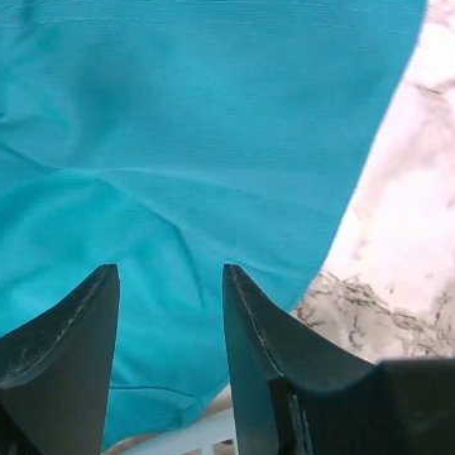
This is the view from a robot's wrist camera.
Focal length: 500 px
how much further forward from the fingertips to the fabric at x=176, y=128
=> Something like 2.7 inches.
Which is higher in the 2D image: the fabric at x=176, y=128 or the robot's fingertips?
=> The fabric at x=176, y=128 is higher in the 2D image.
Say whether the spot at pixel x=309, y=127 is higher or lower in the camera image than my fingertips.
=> In the camera image, the spot at pixel x=309, y=127 appears higher than the fingertips.
